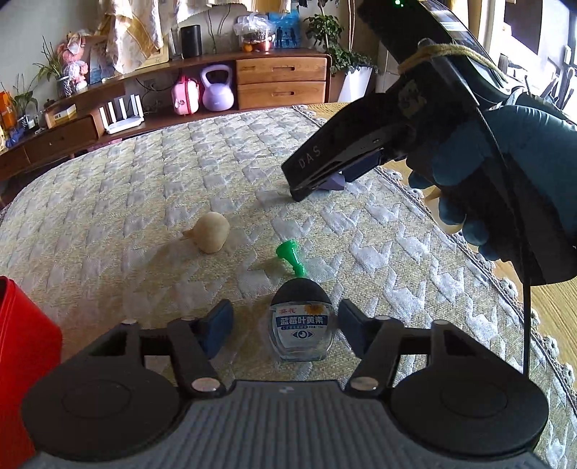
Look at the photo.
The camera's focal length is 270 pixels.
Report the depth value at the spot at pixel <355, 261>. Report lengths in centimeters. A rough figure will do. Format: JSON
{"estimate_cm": 20}

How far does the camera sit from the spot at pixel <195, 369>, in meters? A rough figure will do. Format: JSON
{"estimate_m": 0.07}

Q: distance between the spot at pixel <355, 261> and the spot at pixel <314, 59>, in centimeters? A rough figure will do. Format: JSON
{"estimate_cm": 144}

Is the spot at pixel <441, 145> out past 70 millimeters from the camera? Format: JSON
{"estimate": true}

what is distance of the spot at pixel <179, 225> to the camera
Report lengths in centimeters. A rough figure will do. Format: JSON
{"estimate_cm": 22}

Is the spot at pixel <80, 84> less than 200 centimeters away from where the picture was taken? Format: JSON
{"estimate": true}

